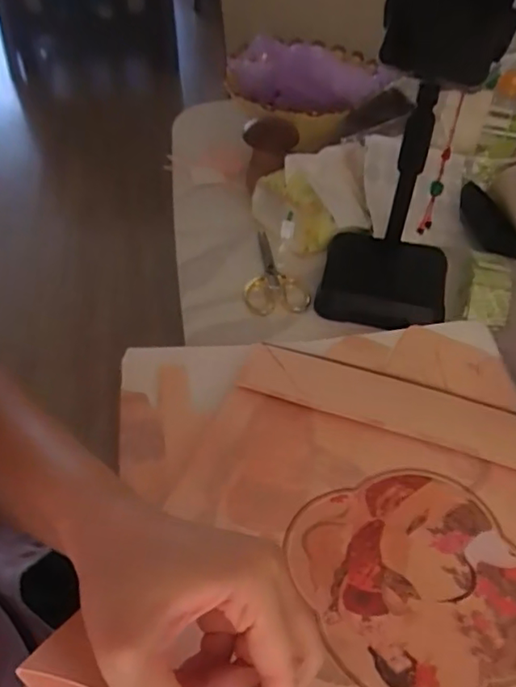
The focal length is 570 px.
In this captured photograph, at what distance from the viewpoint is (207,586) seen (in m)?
0.231

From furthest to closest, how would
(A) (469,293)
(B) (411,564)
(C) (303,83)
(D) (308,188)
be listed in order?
(C) (303,83) > (D) (308,188) > (A) (469,293) > (B) (411,564)

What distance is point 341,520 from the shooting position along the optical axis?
388 mm

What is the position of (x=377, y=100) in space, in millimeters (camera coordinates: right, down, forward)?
(143, -283, 709)

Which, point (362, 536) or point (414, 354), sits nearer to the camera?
point (362, 536)

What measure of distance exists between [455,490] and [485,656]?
119 millimetres

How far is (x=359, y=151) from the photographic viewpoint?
636 millimetres

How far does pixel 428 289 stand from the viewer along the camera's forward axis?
0.614 meters

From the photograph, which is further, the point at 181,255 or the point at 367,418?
the point at 181,255

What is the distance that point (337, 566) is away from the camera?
14.27 inches

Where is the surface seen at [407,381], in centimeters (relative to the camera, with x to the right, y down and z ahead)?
(13.1, 3.5, 49.5)

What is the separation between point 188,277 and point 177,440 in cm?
21.4

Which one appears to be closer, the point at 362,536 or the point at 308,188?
the point at 362,536

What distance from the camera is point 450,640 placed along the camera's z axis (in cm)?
32.7

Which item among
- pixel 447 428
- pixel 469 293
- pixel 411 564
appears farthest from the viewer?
pixel 469 293

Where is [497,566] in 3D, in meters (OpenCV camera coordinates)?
(0.162, 0.150, 0.367)

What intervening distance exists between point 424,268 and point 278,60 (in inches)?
13.75

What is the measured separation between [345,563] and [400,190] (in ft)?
1.158

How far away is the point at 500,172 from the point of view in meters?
0.679

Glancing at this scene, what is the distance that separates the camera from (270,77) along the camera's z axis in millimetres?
779

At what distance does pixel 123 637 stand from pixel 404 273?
19.68 inches

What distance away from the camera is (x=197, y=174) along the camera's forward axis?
752mm

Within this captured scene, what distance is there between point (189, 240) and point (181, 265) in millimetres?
40
